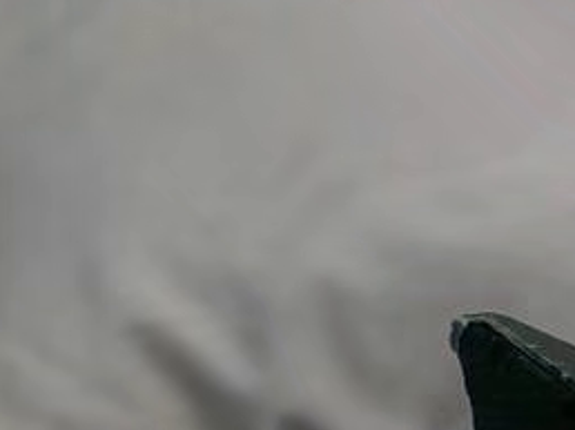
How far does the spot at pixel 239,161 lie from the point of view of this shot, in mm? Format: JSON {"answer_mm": 301}
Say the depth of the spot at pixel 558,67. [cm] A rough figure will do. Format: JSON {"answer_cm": 37}
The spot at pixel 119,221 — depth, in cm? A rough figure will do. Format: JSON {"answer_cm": 28}
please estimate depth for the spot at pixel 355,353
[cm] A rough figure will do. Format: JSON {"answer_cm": 29}
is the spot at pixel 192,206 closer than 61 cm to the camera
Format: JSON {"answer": true}
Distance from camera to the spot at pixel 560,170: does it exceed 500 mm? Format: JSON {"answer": false}
